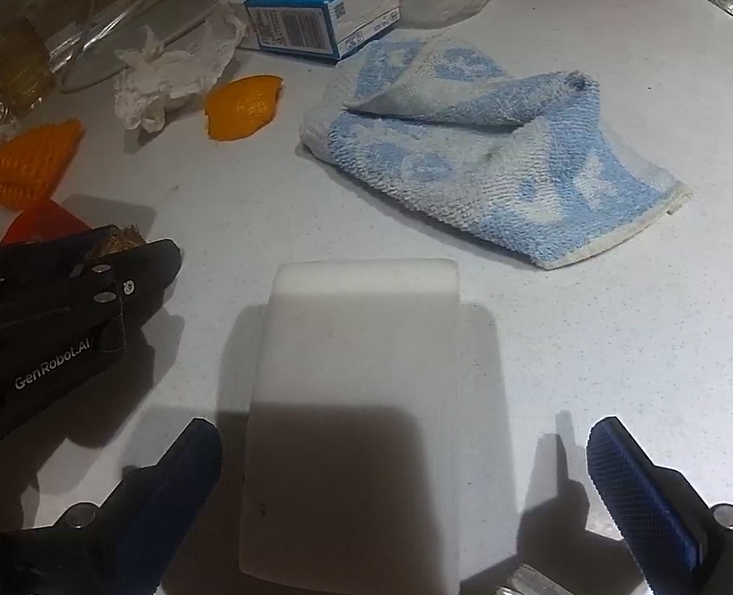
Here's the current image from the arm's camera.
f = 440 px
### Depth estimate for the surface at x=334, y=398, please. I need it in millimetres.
121

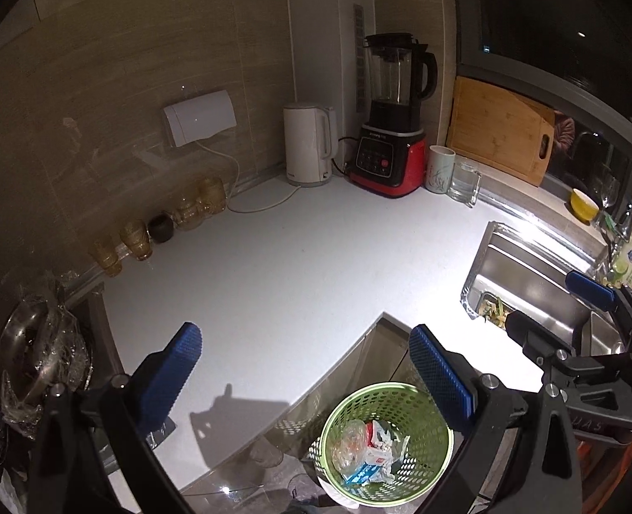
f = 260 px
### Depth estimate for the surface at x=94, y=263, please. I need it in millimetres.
502

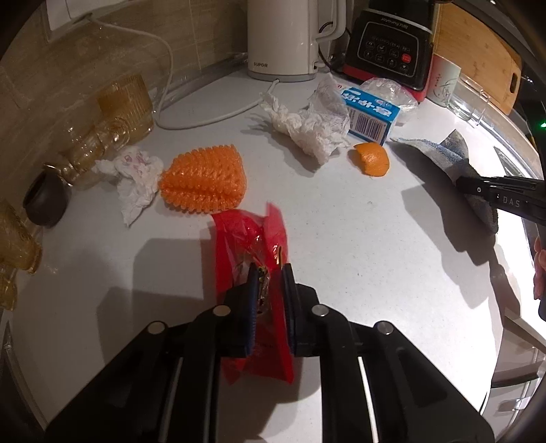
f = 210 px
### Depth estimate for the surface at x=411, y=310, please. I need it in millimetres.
122

